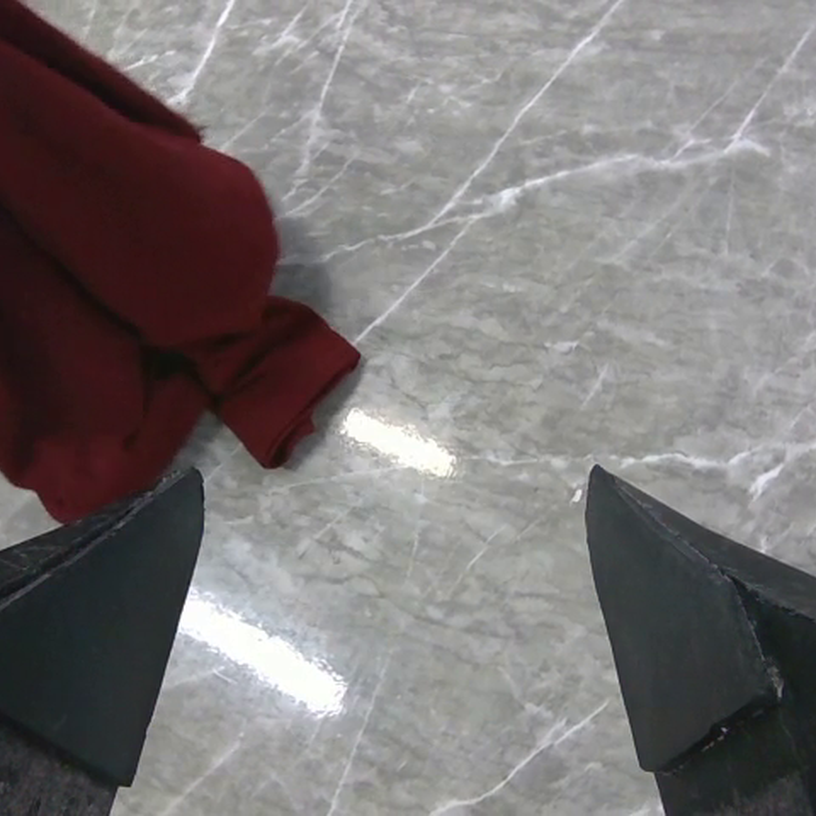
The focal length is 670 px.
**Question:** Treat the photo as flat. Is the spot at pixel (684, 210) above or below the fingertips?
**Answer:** above

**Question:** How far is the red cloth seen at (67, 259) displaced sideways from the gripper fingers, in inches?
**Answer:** 6.6 in left

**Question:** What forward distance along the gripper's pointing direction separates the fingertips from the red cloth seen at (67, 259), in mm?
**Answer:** ~181 mm

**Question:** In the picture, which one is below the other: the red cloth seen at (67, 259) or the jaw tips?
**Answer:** the jaw tips

